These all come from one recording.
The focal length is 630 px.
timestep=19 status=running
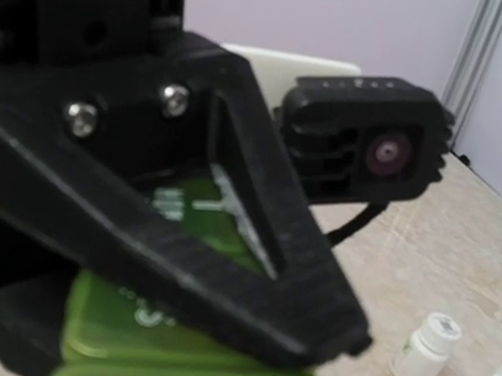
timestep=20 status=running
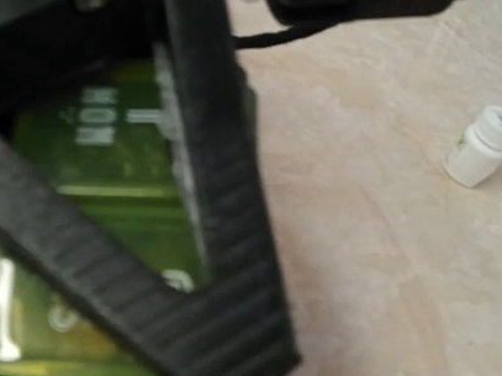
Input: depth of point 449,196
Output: Roughly 391 mm.
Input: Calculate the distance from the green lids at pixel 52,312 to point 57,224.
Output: Roughly 14 mm.
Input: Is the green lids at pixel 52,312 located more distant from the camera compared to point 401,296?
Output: No.
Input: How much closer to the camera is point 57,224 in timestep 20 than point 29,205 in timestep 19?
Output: 25 mm.
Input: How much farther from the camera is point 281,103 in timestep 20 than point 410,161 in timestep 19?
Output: 230 mm.
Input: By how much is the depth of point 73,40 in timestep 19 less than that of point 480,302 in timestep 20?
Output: 209 mm.
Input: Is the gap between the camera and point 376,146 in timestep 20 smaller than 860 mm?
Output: Yes.
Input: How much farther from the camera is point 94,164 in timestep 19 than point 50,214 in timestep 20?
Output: 25 mm.
